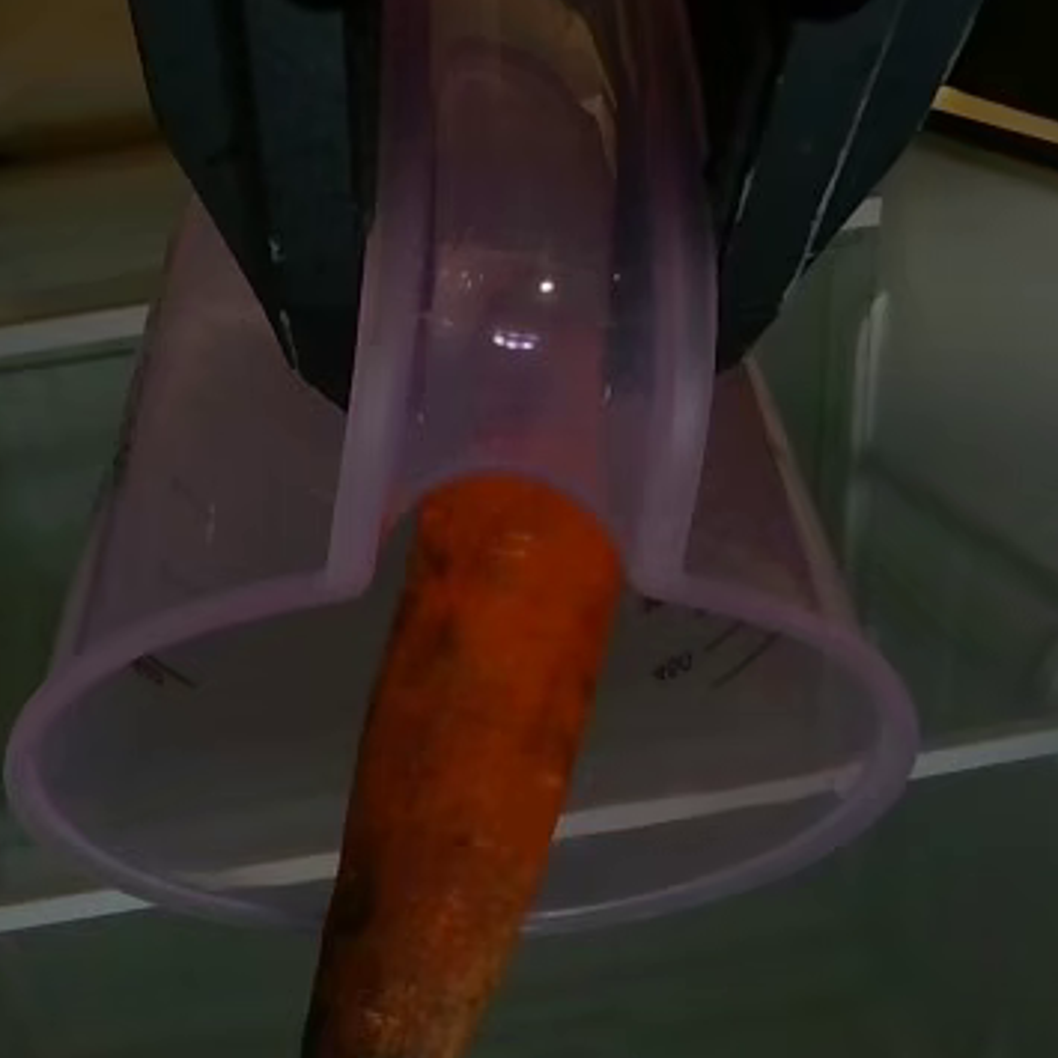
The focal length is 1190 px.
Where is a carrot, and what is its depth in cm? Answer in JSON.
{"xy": [502, 630], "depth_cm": 9.0}
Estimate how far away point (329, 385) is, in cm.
8.4
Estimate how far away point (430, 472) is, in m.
0.084
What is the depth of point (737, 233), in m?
0.074
